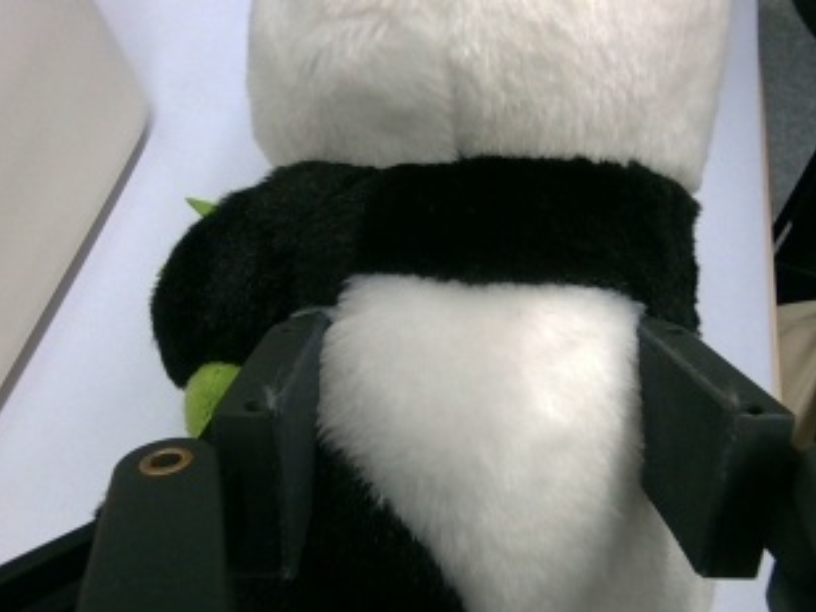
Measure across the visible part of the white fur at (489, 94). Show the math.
True size: about 10.6 cm
Endpoints: (252, 94), (714, 94)
Apparent size = 714 - 252 = 462 px
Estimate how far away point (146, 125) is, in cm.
29.8
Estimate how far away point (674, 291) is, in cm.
12.0
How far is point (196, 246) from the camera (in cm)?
9.5
